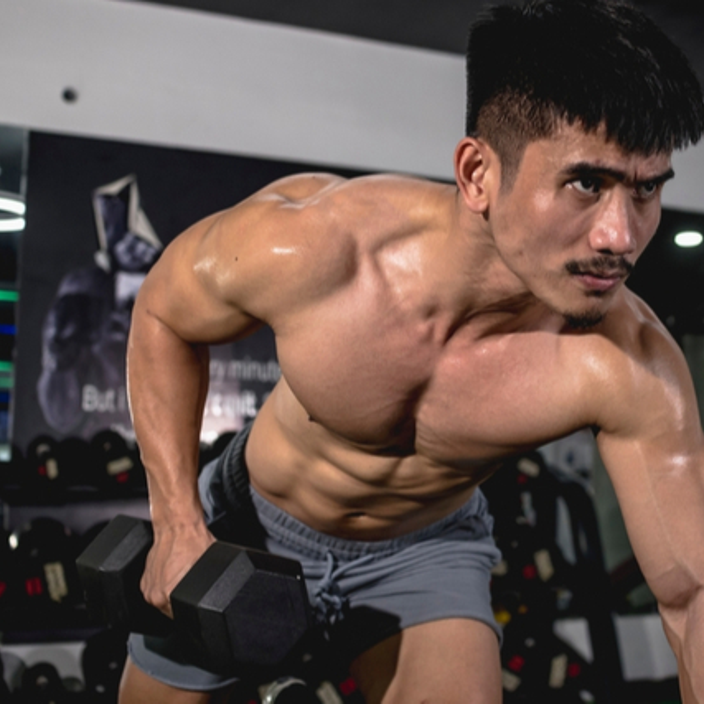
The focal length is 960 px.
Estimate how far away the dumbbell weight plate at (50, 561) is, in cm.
303.3
